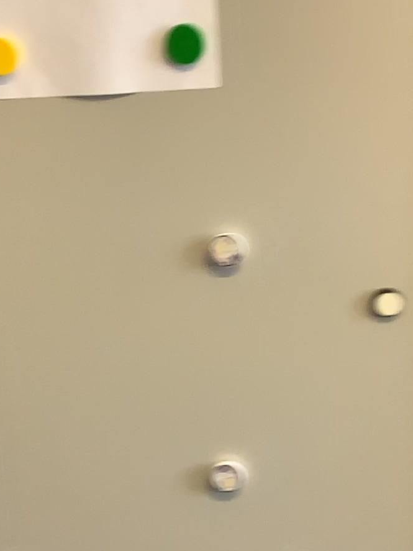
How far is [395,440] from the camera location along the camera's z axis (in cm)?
89

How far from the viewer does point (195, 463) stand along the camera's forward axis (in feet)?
2.95

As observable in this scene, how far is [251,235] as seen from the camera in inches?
32.9

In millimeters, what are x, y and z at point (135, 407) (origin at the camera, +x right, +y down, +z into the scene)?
(-64, 118, 886)

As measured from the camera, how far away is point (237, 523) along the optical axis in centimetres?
92

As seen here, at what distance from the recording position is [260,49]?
789mm

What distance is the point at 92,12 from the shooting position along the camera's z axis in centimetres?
78

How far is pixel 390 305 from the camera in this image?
85 cm

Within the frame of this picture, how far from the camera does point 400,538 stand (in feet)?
3.02

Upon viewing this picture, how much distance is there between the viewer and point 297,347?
34.1 inches
